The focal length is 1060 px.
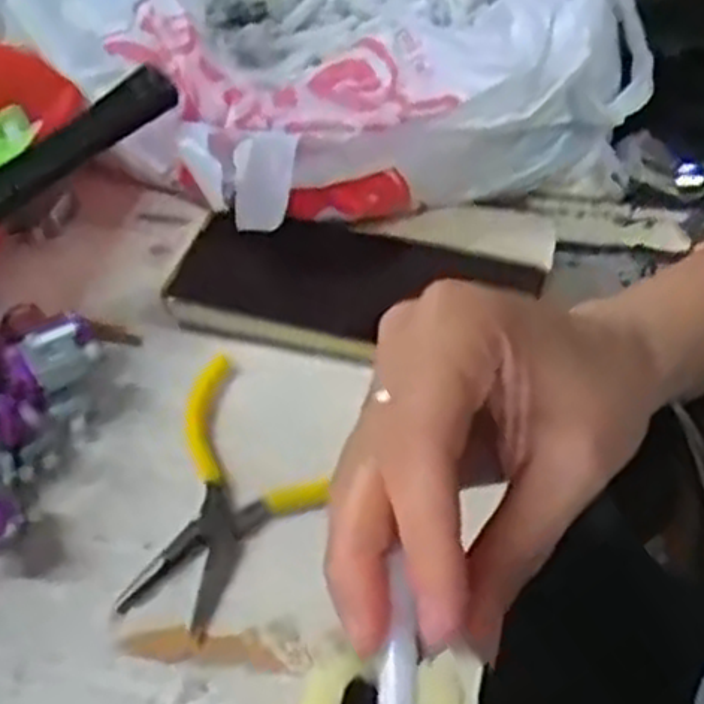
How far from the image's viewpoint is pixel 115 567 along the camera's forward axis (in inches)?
15.42

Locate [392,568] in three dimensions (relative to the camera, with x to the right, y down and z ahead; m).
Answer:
(0.010, 0.052, 0.257)

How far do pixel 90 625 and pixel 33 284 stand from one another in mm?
181

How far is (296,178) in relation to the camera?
0.468m

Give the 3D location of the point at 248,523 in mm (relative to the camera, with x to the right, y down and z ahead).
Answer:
(-38, 64, 399)

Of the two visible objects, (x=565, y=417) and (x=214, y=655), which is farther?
(x=214, y=655)

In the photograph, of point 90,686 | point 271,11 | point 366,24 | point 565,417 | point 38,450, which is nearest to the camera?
point 565,417

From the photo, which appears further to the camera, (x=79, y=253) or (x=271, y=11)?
(x=271, y=11)

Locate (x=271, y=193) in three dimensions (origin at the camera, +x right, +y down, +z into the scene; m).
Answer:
(-0.035, -0.069, 0.463)

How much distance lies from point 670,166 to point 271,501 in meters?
0.313

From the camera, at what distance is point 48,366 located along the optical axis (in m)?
0.428

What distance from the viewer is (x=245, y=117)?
46.0cm

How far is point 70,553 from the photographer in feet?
1.290

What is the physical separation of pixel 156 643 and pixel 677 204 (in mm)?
360

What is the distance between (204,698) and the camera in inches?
13.88

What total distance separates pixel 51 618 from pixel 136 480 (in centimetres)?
6.6

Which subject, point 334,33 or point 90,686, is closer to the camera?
point 90,686

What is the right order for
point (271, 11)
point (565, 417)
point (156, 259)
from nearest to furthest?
point (565, 417)
point (156, 259)
point (271, 11)

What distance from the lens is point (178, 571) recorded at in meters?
0.386

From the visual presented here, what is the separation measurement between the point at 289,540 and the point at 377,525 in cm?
14.4

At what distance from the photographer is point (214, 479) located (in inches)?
16.02

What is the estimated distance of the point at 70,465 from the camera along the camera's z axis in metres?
0.422
